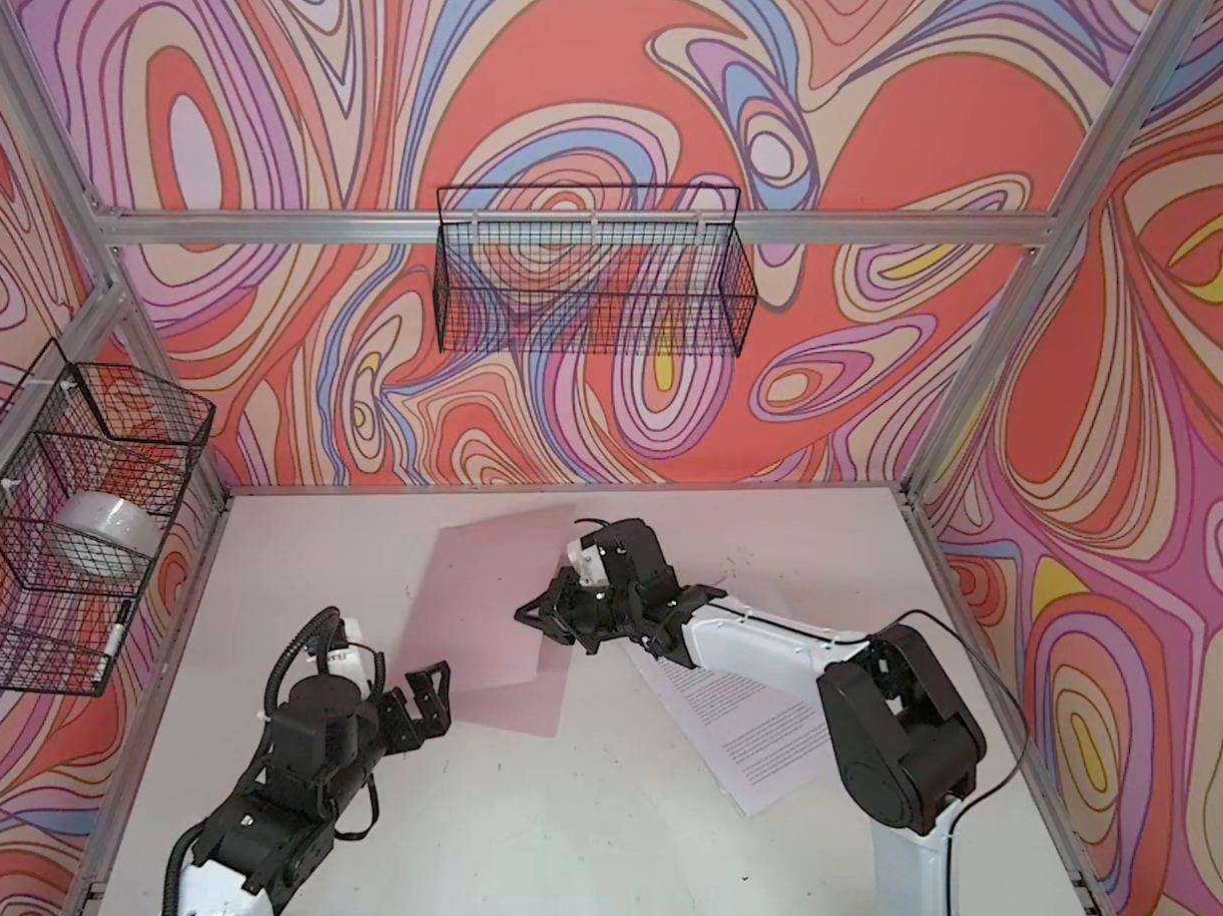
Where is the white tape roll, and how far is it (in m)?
(93, 529), 0.720 m
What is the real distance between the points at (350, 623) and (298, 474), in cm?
62.7
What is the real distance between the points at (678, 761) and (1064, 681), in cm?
50.5
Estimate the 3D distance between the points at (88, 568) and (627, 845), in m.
0.662
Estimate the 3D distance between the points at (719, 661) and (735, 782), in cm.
29.2
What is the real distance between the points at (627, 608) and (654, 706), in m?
0.253
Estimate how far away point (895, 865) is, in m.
0.597
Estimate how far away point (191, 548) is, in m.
1.203
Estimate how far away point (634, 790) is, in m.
0.900
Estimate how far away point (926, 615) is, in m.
0.558
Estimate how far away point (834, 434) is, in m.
1.215
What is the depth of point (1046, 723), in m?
0.974
